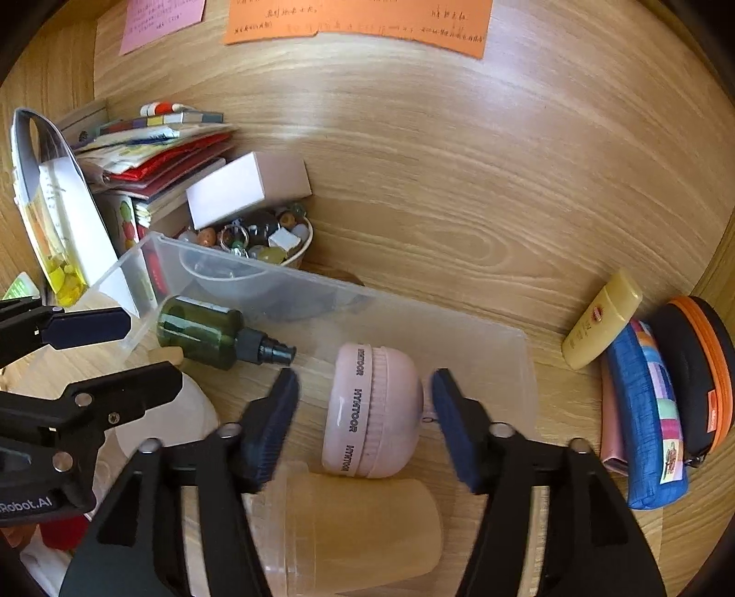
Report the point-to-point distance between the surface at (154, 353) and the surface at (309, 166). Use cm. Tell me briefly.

Somewhere around 18.2 cm.

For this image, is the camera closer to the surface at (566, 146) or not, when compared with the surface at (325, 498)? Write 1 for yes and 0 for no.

0

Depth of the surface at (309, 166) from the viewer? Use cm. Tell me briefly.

Somewhere near 21.3 cm.

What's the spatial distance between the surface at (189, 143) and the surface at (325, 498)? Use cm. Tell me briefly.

22.7 cm

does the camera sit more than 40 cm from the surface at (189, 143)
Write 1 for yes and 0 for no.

0

